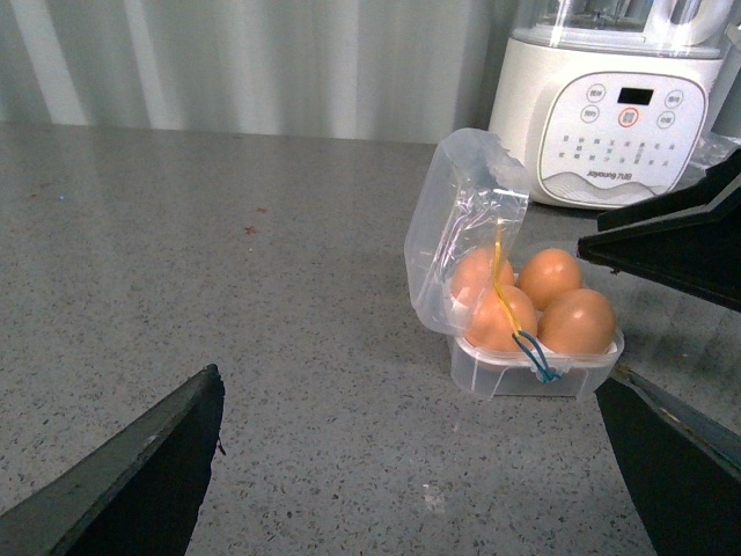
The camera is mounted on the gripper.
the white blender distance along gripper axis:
387 mm.
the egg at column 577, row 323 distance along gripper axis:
126 mm.
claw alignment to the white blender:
Right: 212 mm and up: 20 mm.
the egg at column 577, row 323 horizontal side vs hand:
Right.
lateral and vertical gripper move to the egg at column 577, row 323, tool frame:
Right: 102 mm and down: 72 mm.
